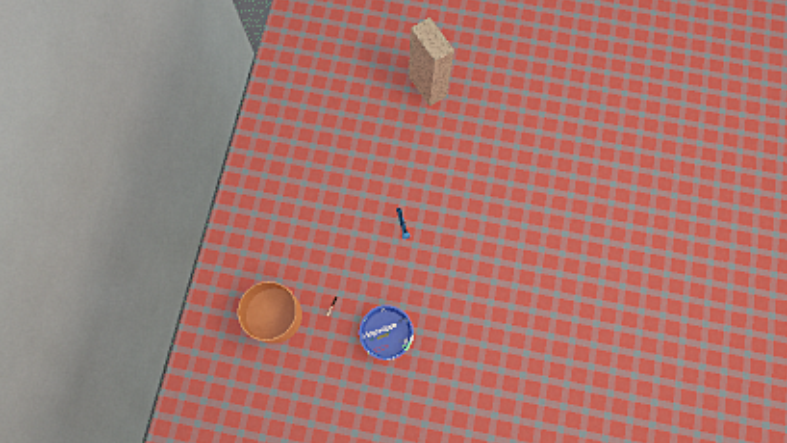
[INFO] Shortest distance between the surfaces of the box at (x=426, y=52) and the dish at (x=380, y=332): 24 cm
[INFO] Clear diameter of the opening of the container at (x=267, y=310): 6 cm
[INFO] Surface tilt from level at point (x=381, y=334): 0°
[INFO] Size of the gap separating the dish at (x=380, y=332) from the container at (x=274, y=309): 6 cm
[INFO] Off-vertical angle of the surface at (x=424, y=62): 1°
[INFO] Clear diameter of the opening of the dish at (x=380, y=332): 5 cm
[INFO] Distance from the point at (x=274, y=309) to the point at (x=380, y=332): 12 cm
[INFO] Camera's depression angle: 75°
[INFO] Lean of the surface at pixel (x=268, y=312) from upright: 90°
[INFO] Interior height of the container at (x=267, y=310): 3 cm
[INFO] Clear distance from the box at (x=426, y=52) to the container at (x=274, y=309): 27 cm
